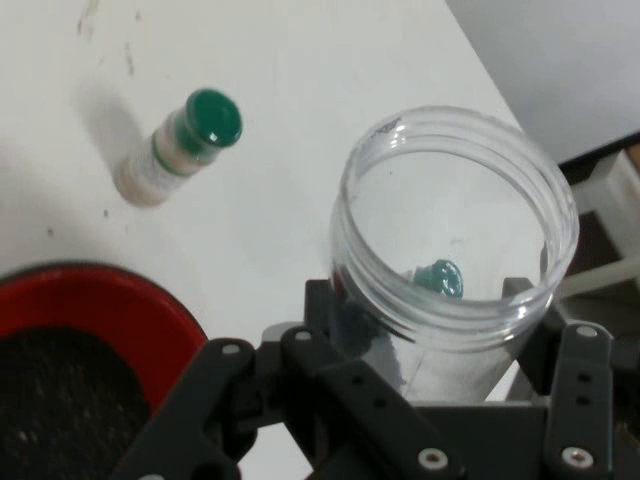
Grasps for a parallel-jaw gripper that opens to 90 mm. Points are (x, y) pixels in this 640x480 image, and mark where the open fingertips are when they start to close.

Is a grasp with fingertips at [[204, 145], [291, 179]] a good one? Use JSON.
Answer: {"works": false, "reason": "finger_hits_object"}

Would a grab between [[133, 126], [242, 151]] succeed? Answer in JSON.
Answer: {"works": true}

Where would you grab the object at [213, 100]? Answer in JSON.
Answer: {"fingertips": [[156, 100], [223, 176]]}

